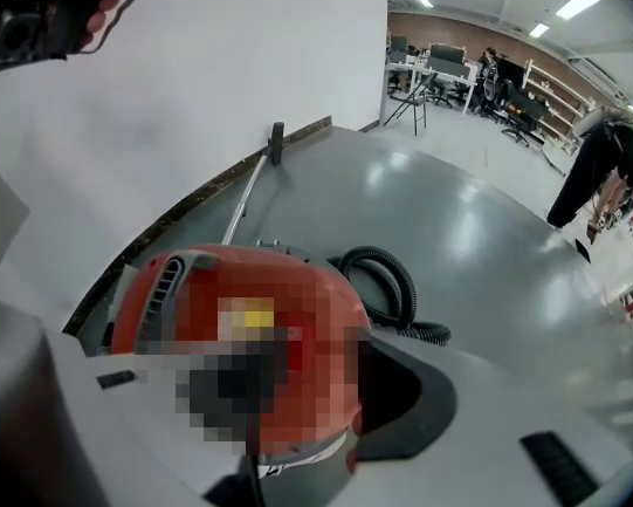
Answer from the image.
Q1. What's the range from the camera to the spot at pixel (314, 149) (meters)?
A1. ~1.083 meters

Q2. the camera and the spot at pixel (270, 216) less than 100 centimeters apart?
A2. yes

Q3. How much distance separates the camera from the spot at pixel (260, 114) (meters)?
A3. ~0.844 meters

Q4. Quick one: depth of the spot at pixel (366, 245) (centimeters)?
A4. ~66.3 centimeters

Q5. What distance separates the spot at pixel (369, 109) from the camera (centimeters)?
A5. ~159.2 centimeters

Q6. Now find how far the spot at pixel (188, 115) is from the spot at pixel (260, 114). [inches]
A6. ~16.4 inches

